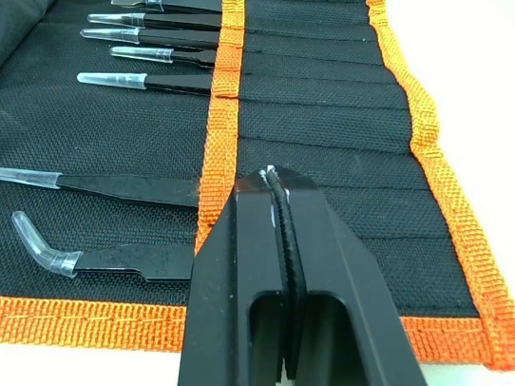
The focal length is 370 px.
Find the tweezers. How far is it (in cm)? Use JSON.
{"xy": [192, 5], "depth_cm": 17.1}
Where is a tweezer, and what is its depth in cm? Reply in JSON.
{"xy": [171, 38], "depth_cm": 15.6}
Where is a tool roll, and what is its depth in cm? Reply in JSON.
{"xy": [306, 98], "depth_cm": 13.2}
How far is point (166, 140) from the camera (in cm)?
12.3
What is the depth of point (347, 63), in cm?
15.0
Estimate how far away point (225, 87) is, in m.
0.135
